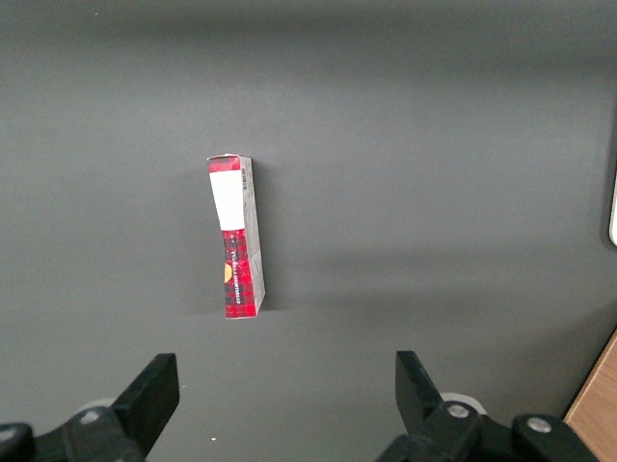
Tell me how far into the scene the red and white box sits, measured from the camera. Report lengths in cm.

Its depth is about 45.1 cm.

